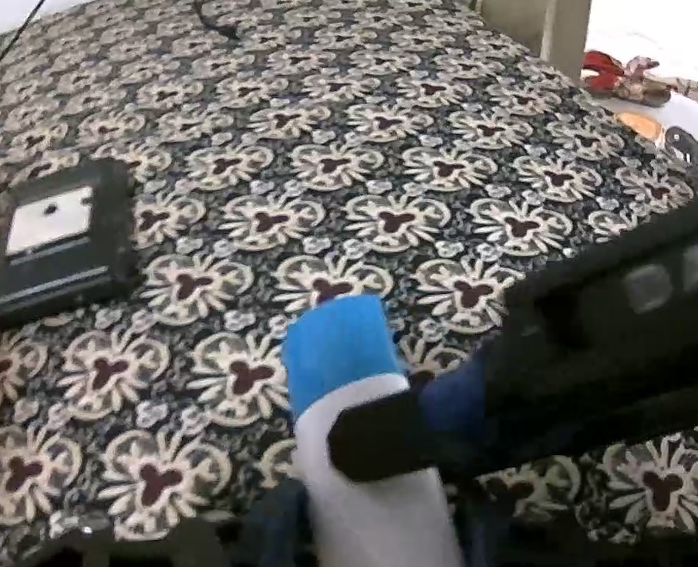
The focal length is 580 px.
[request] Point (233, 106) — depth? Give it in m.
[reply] Approximately 0.322 m.
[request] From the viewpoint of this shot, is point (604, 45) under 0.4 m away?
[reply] No.
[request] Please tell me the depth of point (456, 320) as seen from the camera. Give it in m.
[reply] Point (456, 320) sits about 0.209 m away.
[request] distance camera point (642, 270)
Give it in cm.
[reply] Maybe 6.9 cm.
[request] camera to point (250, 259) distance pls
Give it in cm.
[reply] 23.3 cm from the camera.
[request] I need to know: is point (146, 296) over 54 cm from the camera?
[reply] No.
